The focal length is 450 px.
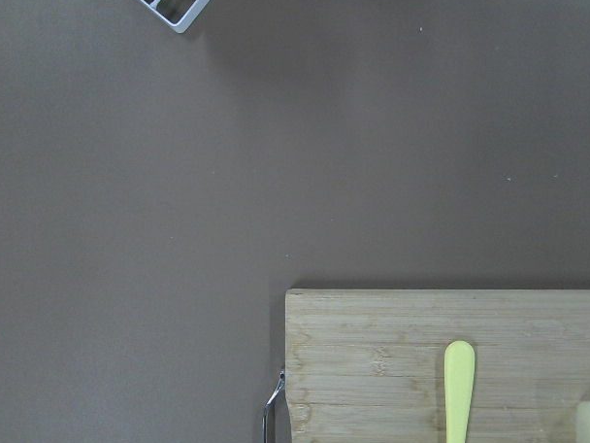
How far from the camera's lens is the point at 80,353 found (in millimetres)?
372

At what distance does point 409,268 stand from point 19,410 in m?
0.342

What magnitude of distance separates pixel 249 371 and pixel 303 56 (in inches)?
10.02

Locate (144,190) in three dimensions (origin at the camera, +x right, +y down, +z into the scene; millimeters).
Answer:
(-122, -25, 367)

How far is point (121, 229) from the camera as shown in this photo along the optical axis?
0.368 meters

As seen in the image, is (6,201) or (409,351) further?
(6,201)

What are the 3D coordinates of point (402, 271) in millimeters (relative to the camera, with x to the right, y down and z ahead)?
(85, 39, 355)

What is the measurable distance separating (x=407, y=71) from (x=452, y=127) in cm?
5.7

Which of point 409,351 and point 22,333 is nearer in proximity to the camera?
point 409,351

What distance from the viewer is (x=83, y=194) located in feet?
1.213

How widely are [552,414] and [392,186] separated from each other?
209mm

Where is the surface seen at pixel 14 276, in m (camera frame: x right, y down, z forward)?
(-0.232, 0.045, 0.374)

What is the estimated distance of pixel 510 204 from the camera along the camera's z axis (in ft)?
1.146

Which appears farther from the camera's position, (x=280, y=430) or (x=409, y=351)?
(x=280, y=430)

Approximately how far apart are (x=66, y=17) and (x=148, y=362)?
289 mm

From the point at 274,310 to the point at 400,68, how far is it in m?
0.215

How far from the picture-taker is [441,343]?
337 mm

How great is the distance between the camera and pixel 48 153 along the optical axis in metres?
0.371

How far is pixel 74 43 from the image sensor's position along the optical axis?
14.50 inches

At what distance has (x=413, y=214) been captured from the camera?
13.94 inches

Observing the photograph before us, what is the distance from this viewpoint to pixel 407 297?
1.114 ft
